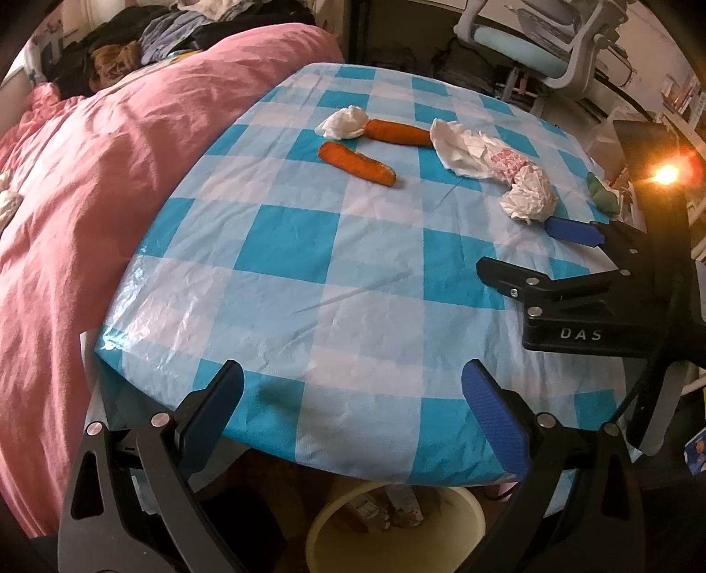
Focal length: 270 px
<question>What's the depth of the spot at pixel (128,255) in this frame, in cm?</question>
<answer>15.0</answer>
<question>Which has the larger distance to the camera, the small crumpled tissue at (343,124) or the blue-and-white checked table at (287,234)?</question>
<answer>small crumpled tissue</answer>
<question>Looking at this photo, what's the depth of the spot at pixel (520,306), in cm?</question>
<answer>15.4</answer>
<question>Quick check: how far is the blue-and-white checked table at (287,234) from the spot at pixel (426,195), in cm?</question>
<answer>10.8</answer>
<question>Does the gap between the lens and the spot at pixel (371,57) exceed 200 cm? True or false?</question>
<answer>false</answer>
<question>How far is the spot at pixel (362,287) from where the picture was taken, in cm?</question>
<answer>15.2</answer>
